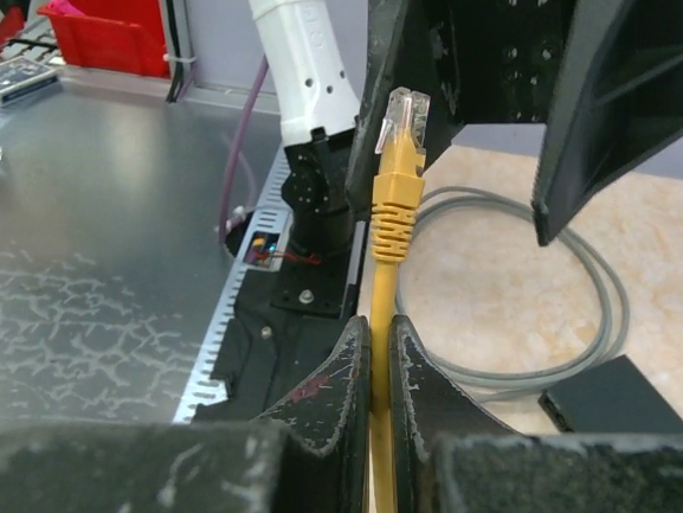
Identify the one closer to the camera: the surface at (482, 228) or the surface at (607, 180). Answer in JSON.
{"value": "surface at (607, 180)"}
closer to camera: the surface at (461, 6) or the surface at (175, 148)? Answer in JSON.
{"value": "surface at (461, 6)"}
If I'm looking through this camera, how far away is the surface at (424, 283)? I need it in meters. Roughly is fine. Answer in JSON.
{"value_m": 0.55}
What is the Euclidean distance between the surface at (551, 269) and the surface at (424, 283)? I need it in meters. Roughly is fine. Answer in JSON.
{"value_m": 0.16}
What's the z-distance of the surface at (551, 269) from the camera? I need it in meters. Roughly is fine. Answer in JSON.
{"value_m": 0.57}
